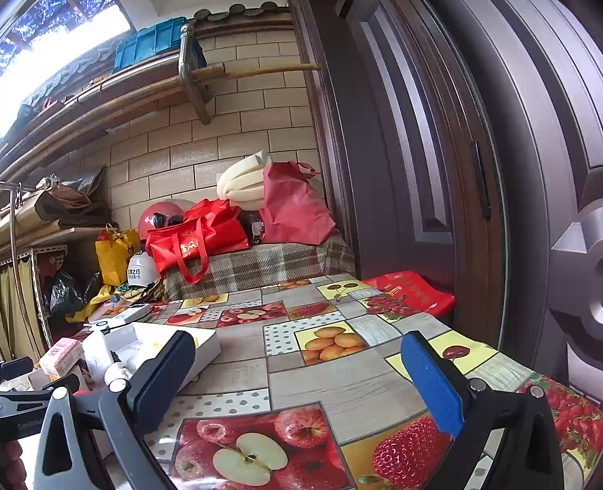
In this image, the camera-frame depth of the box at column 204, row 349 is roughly 339 millimeters.
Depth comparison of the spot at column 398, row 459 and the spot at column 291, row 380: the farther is the spot at column 291, row 380.
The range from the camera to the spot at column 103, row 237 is 863 millimeters.
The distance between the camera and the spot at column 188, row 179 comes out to 1179 millimeters.
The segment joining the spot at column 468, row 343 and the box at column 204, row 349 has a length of 394 millimeters.
